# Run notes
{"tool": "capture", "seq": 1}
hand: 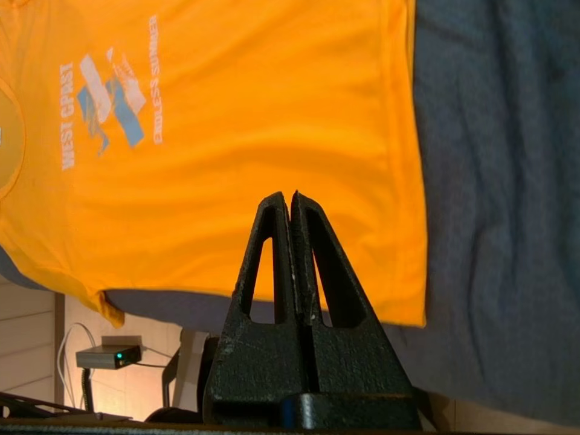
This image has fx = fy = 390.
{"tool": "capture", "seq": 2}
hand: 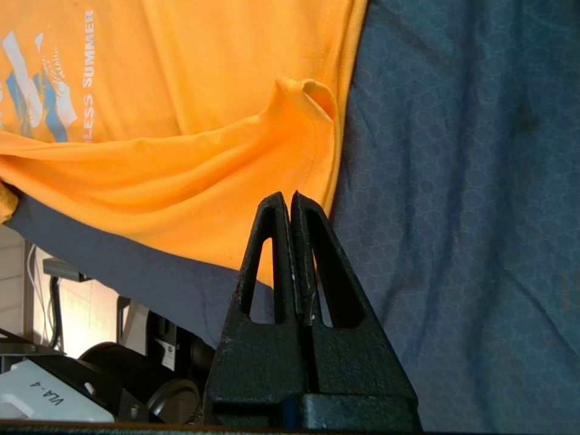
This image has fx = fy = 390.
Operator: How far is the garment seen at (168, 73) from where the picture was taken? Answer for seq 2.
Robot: Roughly 25.7 centimetres
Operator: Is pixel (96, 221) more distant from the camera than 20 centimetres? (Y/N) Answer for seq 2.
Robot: Y
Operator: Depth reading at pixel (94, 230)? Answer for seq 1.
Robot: Roughly 43.1 centimetres
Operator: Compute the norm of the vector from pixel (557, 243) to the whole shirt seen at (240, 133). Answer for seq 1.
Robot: Roughly 23.3 centimetres
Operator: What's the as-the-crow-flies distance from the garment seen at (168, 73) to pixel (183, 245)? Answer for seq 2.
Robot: Roughly 11.7 centimetres
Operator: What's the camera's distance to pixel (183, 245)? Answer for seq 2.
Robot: Roughly 26.6 centimetres
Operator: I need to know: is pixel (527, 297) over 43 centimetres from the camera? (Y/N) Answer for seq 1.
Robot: N
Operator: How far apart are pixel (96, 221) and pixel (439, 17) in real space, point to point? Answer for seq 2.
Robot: Roughly 26.5 centimetres
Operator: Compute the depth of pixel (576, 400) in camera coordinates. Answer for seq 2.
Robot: Roughly 18.5 centimetres
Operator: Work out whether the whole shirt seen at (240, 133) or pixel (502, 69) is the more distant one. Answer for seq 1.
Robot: The whole shirt seen at (240, 133)
